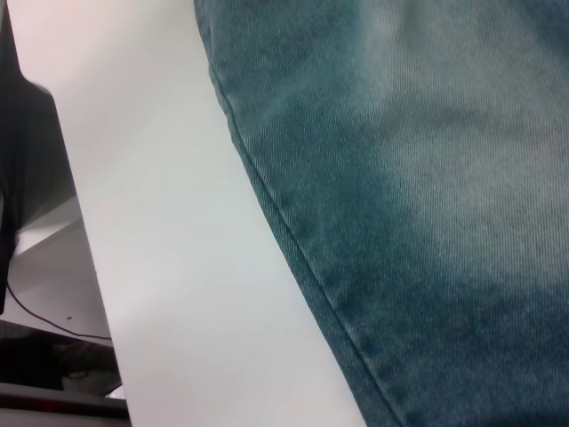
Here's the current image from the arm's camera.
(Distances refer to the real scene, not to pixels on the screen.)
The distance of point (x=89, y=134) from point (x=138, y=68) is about 5.7 centimetres.
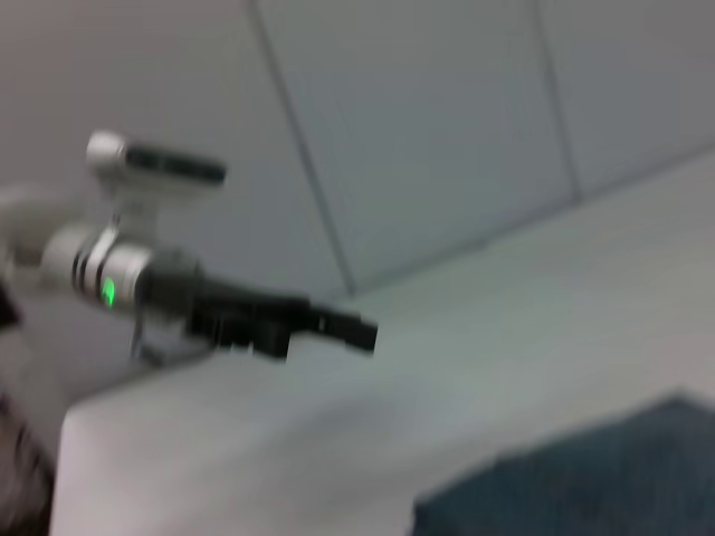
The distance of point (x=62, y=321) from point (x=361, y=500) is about 49.8 centimetres.
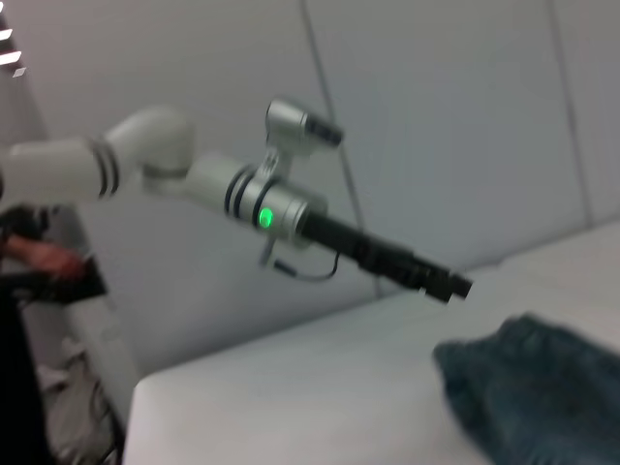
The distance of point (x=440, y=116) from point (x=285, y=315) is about 38.6 centimetres.
